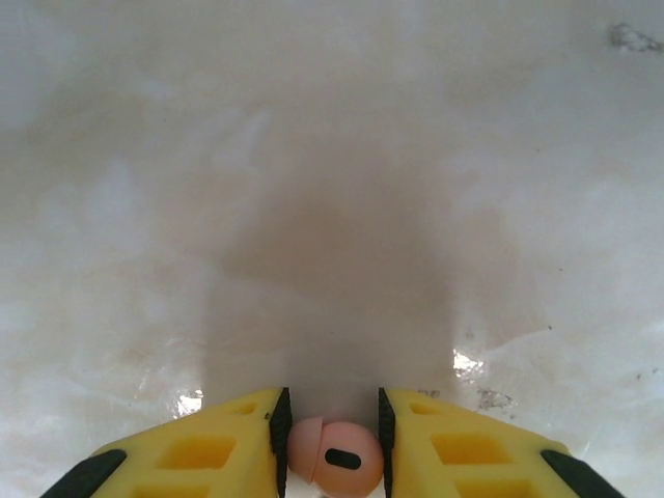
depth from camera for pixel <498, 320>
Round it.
0.09 meters.
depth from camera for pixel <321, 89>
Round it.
0.08 meters.
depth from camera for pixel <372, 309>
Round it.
0.09 meters.
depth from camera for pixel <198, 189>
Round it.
0.08 meters.
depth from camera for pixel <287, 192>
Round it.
0.08 meters.
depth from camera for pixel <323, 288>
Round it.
0.09 meters.
